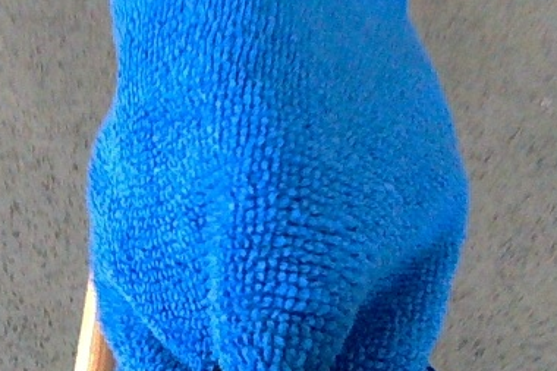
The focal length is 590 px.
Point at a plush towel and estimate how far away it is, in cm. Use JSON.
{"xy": [274, 156], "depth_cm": 9.8}
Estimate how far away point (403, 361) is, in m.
0.101
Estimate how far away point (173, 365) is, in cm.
10.0
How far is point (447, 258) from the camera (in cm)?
11.9
